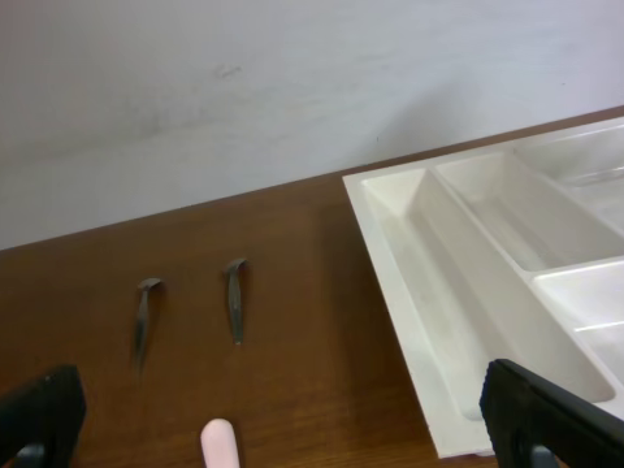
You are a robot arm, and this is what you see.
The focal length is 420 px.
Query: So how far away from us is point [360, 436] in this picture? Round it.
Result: ~0.26 metres
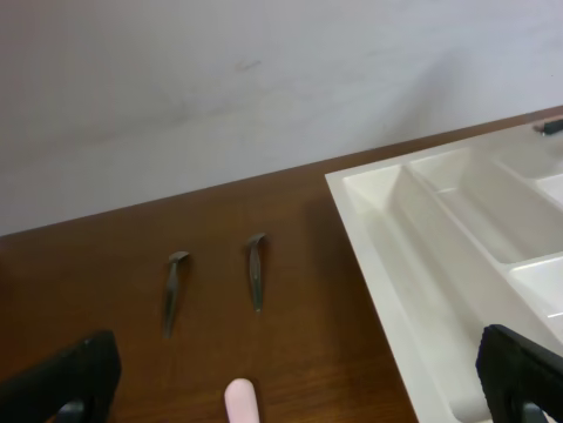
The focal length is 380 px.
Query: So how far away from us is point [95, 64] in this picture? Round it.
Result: ~0.57 metres
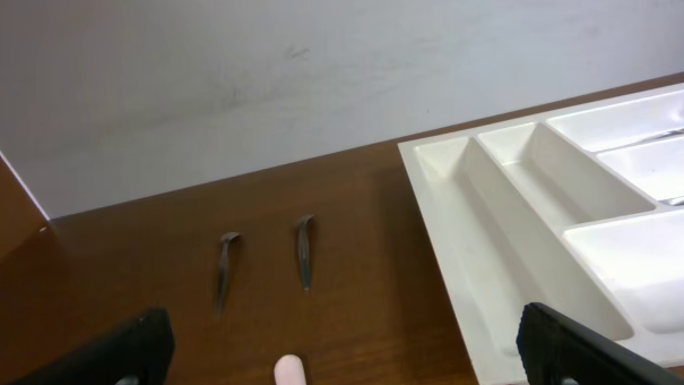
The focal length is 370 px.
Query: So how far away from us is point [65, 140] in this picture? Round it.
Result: ~0.61 metres
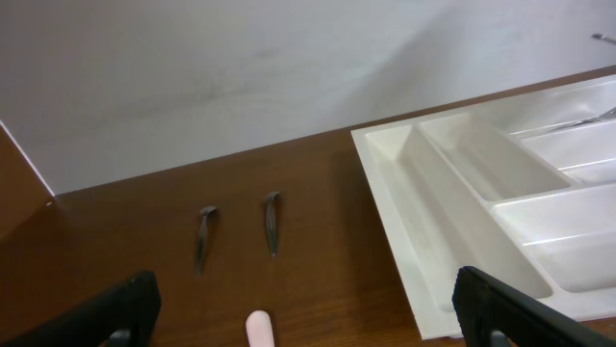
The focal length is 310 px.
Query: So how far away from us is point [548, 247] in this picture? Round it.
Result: ~0.28 metres
